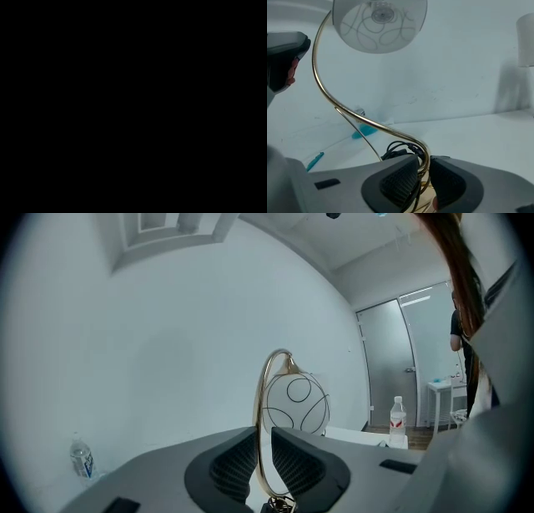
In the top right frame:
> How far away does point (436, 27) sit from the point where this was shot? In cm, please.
37.0
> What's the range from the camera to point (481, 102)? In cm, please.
32.3
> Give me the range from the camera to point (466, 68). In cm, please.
33.7
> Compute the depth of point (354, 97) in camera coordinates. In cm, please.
69.4
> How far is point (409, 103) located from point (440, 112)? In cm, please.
19.3
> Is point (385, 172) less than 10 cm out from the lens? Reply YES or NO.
YES
